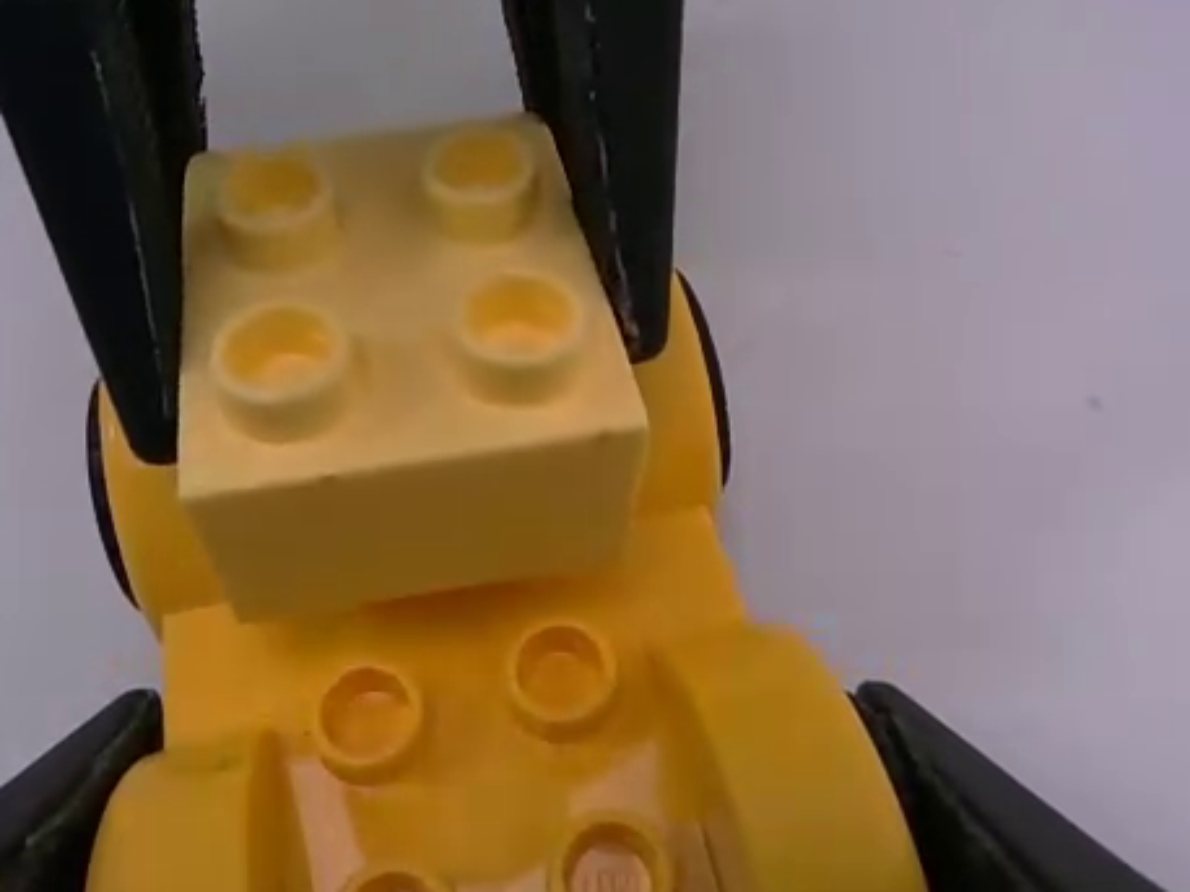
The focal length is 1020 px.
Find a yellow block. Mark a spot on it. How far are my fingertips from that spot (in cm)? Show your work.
Where the fingertips would meet: pixel (514, 750), depth ≈ 9.5 cm
Yellow block: pixel (414, 417), depth ≈ 7.5 cm
Forward = object depth − fingertip depth = 7.5 − 9.5 = -2.0 cm
Right of the fingertips ≈ -0.8 cm
Down from the fingertips ≈ -3.2 cm
Total distance = √(forward² + right² + down²) = √((-2.0)² + (-0.8)² + (-3.2)²) = 3.9 cm
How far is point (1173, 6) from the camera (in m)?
0.165
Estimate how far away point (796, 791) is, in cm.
7.2
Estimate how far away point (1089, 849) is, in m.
0.064
